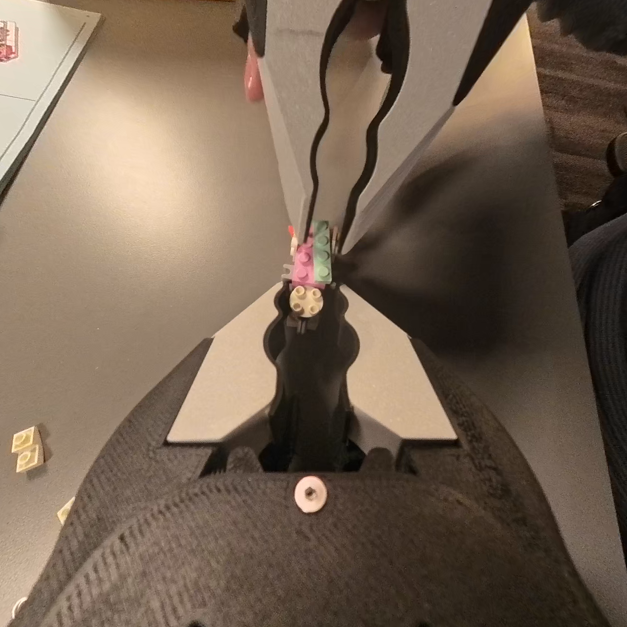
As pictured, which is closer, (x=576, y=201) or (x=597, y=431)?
(x=597, y=431)

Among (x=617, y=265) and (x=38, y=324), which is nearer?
(x=38, y=324)

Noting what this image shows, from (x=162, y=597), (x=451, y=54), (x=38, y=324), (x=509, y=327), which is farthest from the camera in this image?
(x=509, y=327)

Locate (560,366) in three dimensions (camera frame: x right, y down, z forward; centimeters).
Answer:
(14.7, 3.2, 15.8)

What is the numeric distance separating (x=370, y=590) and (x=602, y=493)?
183mm

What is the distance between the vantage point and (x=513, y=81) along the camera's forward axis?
23.2cm

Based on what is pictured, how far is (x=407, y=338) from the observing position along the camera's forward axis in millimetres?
95

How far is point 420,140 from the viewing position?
0.094 m

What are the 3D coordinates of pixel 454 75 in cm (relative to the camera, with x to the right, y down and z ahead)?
(4.5, -7.6, 8.5)

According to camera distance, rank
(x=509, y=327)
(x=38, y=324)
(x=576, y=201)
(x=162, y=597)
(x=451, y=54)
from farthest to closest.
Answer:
(x=576, y=201), (x=509, y=327), (x=38, y=324), (x=451, y=54), (x=162, y=597)

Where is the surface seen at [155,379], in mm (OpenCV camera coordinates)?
(-80, 34, 133)

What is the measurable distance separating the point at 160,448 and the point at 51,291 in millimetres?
137

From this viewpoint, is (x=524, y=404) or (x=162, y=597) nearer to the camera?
(x=162, y=597)

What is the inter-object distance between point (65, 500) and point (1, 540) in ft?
0.081

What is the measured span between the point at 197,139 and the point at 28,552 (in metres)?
0.230

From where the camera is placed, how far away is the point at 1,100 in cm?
16.9

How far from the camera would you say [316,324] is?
13.8cm

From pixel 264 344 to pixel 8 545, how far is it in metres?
0.138

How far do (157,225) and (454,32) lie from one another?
159 millimetres

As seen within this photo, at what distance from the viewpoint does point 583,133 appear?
124.1cm

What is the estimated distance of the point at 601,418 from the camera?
193 mm

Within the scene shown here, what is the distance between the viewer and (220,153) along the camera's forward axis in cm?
17.7

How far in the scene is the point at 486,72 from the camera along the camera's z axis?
23.2cm
